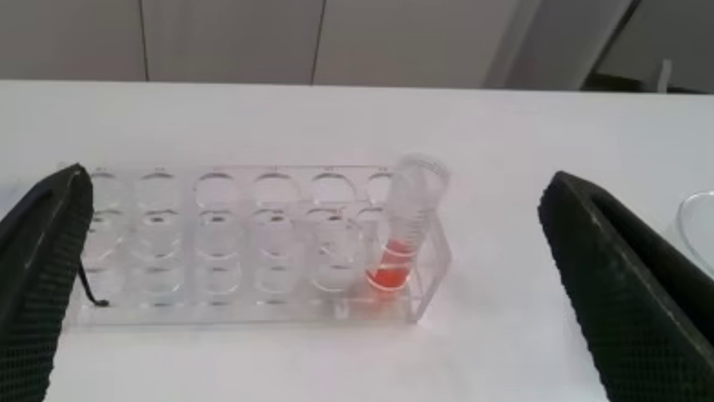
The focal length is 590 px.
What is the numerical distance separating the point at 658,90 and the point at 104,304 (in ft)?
5.942

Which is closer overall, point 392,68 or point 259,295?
point 259,295

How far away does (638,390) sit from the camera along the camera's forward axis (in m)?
0.096

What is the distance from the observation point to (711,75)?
182.1cm

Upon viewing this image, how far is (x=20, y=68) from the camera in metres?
1.142

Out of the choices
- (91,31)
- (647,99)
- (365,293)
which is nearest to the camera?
(365,293)

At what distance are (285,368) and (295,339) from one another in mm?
22

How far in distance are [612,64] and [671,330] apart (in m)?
1.887

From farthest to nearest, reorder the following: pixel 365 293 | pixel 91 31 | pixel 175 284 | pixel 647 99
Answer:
pixel 91 31, pixel 647 99, pixel 365 293, pixel 175 284

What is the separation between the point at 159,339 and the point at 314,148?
0.211 metres

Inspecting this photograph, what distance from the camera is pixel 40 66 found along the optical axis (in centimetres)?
116.9

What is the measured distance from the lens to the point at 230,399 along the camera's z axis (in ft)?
1.127

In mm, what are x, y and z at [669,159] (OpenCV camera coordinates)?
(272, -37, 570)

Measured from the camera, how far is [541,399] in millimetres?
388

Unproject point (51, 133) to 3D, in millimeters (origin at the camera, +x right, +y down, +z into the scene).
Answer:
(-251, -56, 452)

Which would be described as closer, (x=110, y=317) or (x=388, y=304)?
(x=110, y=317)

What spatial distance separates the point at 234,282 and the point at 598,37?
3.788ft

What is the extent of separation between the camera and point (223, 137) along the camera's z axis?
1.591 ft

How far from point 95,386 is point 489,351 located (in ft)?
0.823

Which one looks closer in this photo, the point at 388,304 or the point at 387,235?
the point at 387,235

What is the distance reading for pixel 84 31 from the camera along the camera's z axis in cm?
117.4

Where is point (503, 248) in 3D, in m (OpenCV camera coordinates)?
(0.107, 0.036, 0.464)

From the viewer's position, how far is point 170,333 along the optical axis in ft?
1.187
